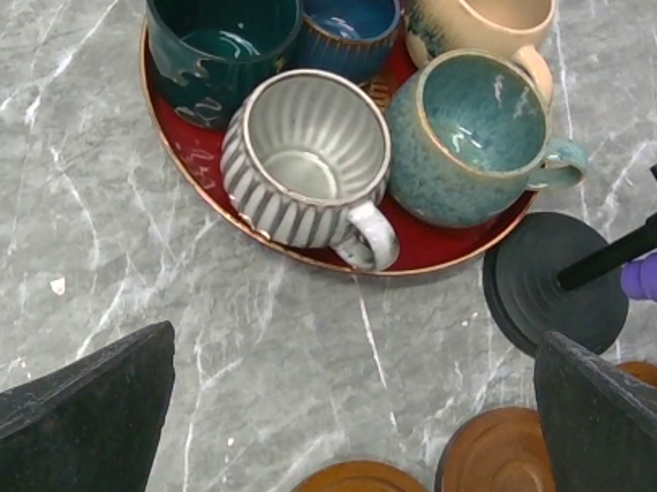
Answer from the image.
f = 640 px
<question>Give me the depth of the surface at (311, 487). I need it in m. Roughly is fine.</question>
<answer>0.36m</answer>
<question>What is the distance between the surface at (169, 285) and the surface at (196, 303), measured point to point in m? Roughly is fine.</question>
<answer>0.02m</answer>
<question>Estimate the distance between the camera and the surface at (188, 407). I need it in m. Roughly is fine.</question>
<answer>0.37m</answer>
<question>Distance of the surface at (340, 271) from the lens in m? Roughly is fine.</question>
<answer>0.40m</answer>
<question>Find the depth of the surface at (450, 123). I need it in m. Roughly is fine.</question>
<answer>0.45m</answer>
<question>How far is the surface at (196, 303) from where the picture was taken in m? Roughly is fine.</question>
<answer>0.39m</answer>
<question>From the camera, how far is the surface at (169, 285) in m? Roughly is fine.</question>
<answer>0.39m</answer>
